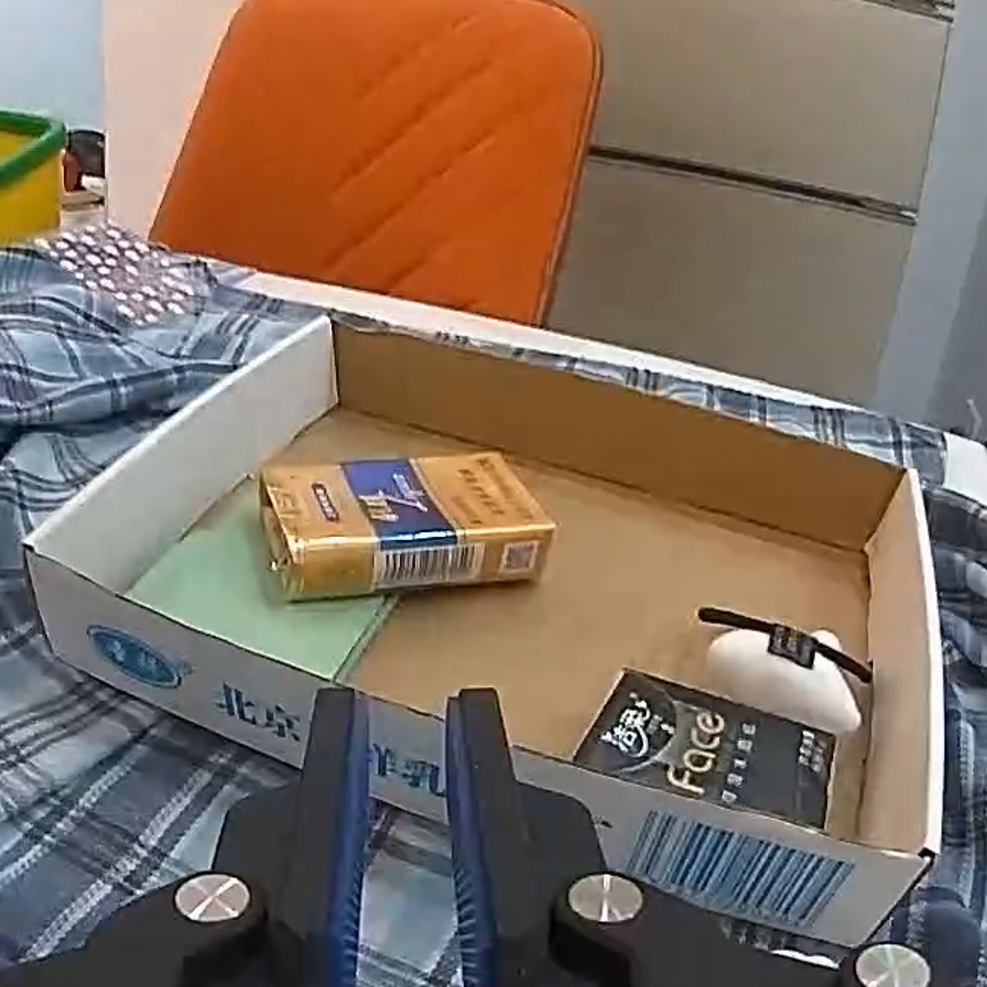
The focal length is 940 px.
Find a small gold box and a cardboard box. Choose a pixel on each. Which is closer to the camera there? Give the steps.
Small gold box: at (382, 522), depth ~ 28.7 cm
Cardboard box: at (677, 508), depth ~ 34.7 cm
Compare the depths: 28.7 < 34.7
Closer to the camera: small gold box
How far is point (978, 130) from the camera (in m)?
1.28
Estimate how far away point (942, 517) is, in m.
0.33
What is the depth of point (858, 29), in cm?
86.0
